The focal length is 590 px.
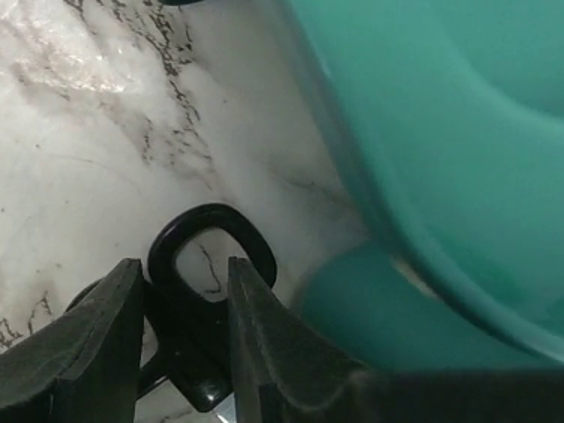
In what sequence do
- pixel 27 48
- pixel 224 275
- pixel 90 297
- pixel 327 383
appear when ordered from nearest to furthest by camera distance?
pixel 327 383
pixel 90 297
pixel 27 48
pixel 224 275

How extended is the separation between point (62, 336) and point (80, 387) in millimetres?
20

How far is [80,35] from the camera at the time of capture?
147 mm

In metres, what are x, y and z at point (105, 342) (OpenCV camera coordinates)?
(-0.028, 0.021, 0.092)

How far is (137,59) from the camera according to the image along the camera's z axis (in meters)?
0.152

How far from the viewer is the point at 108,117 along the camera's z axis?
15.2cm

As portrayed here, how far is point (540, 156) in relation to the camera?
0.066 meters

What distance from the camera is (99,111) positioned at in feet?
0.495

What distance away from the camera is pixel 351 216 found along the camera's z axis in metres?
0.174

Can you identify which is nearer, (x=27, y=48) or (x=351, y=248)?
(x=27, y=48)

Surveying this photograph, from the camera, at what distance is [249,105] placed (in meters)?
0.162

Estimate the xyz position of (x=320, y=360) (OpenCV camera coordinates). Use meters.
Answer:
(0.005, 0.021, 0.085)

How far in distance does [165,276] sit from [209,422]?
0.148 ft

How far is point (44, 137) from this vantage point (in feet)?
0.484

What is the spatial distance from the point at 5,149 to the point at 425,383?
0.454 feet

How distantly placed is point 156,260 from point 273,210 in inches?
1.39

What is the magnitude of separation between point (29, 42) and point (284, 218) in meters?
0.083

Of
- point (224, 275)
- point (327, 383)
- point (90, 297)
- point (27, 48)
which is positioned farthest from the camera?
point (224, 275)

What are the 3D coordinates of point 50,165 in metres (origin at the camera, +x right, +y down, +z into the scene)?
(-0.061, -0.012, 0.149)

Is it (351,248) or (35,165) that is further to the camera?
(351,248)

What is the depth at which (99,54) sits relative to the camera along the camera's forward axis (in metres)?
0.149

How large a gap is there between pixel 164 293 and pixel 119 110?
51 millimetres
